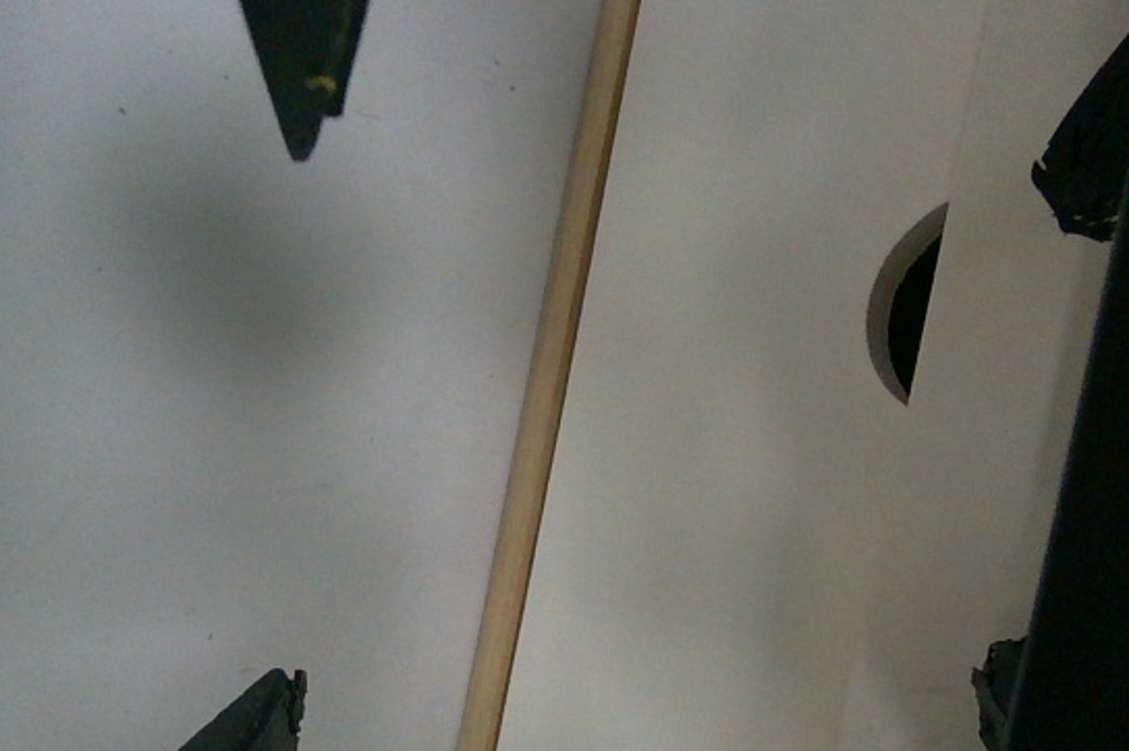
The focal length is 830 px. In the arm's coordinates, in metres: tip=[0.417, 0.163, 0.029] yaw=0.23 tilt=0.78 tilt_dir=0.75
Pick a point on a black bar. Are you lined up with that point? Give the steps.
Black bar: at (1096, 606)
Spot straight below the gripper: (232, 516)
Error right in the image: about 0.002 m
Error up in the image: about 0.020 m (as if seen from straight overhead; perspective puts the point's pixel below the landing spot)
Image right, in the arm's axes = (cos(yaw), sin(yaw)) = (cos(0.23), sin(0.23)) = (0.974, 0.228)
Image up, in the arm's axes = (-sin(yaw), cos(yaw)) = (-0.228, 0.974)
Move = error right * image right + error up * image up = 0.002 * (0.974, 0.228) + 0.020 * (-0.228, 0.974) = (-0.003, 0.020) m
Goal = tip + move = (0.417, 0.163) + (-0.003, 0.020) = (0.414, 0.183) m
Length of the move = sqrt((-0.003)^2 + 0.020^2) = 0.02022 m
Lined up (within 0.02 m)? 0.02022 >= 0.02, so no
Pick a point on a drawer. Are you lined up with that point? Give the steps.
Drawer: at (712, 503)
Spot straight below the gripper: (232, 516)
Error right in the image: about 0.071 m
Error up in the image: about 0.008 m
Image right, in the arm's axes = (cos(yaw), sin(yaw)) = (cos(0.23), sin(0.23)) = (0.974, 0.228)
Image up, in the arm's axes = (-sin(yaw), cos(yaw)) = (-0.228, 0.974)
Move = error right * image right + error up * image up = 0.071 * (0.974, 0.228) + 0.008 * (-0.228, 0.974) = (0.067, 0.024) m
Goal = tip + move = (0.417, 0.163) + (0.067, 0.024) = (0.484, 0.187) m
Length of the move = sqrt(0.067^2 + 0.024^2) = 0.071 m
Lined up (within 0.02 m)? 0.071 >= 0.02, so no
